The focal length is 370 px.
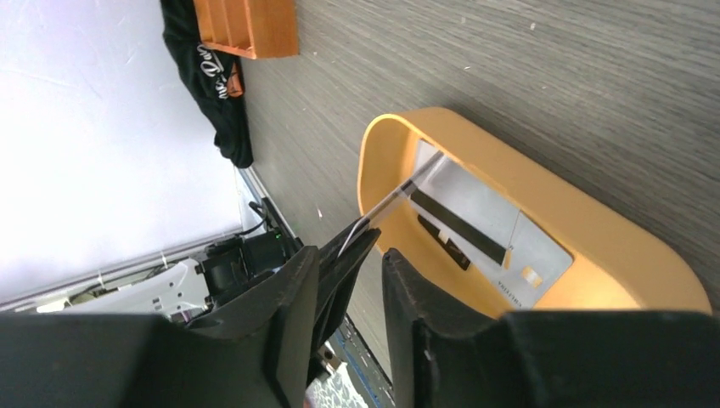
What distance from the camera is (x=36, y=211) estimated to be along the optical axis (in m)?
0.658

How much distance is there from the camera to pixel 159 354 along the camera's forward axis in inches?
1.57

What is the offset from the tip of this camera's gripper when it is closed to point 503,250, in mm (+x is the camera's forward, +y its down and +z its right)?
(58, 6, 86)

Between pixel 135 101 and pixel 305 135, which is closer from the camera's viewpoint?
pixel 305 135

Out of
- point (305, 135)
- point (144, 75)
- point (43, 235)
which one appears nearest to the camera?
point (305, 135)

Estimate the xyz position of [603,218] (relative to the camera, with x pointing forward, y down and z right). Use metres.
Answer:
(0.145, 0.004, 0.099)

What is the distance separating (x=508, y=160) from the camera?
0.172 meters

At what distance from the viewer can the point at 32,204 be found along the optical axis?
64.9cm

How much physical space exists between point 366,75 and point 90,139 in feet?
1.932

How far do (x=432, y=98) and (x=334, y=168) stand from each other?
0.171m

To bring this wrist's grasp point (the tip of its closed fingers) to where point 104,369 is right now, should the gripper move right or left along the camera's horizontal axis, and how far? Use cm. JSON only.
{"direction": "left", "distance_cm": 1.9}

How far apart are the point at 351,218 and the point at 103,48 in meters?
0.509

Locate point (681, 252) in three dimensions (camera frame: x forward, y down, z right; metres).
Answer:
(0.139, 0.017, 0.125)

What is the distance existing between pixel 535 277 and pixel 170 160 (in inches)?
28.74

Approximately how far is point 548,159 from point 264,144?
1.590 feet

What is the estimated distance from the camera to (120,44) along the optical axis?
1.904 feet

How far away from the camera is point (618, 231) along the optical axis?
139 millimetres

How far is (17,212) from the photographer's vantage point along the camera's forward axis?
64.4cm

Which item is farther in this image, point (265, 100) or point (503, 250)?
point (265, 100)

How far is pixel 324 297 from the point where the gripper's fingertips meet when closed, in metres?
0.047

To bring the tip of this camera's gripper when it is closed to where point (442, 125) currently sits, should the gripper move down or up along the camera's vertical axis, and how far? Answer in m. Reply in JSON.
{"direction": "up", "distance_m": 0.062}

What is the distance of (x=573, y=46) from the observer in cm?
15.3

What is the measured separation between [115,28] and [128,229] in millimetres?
403

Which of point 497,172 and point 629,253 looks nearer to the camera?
point 629,253

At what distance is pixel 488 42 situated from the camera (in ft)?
0.615

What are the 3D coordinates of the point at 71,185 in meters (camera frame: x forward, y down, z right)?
(0.666, -0.042, -0.521)

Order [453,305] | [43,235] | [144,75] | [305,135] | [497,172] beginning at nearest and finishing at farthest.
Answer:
[453,305] < [497,172] < [305,135] < [144,75] < [43,235]
